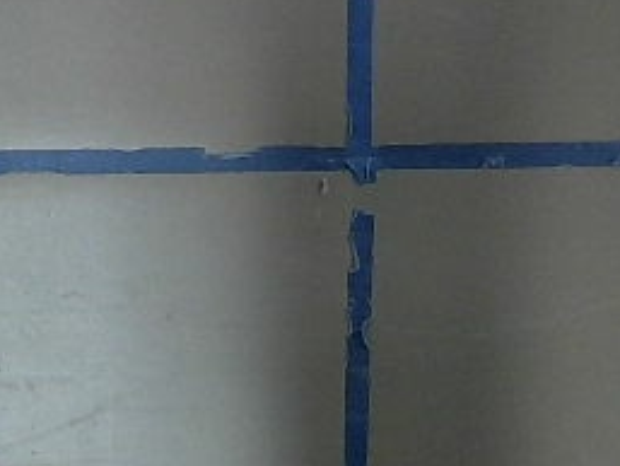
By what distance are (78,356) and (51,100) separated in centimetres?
10.6

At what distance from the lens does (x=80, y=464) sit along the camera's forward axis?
1.528 feet

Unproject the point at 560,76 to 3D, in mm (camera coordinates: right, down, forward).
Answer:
(97, -61, 465)

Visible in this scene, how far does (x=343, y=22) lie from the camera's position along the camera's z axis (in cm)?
45.2

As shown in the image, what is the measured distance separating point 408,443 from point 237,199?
5.02 inches

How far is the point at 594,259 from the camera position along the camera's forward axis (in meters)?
0.478

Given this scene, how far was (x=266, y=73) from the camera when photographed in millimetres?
451

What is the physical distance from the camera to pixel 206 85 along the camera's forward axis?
17.68 inches

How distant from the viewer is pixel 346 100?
45.7cm

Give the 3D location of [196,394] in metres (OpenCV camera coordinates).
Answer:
(-0.047, 0.068, 0.467)

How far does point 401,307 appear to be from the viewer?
472 millimetres

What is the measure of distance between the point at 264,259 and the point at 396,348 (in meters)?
0.067

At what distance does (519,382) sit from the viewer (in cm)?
48.2

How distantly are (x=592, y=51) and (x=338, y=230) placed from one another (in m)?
0.120

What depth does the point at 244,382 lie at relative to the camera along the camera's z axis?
46.9cm

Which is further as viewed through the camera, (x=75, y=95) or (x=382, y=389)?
(x=382, y=389)

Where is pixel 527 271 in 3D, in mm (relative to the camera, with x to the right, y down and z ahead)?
(88, 16, 476)

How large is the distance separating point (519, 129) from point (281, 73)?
0.098m

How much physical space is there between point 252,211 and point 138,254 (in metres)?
0.050
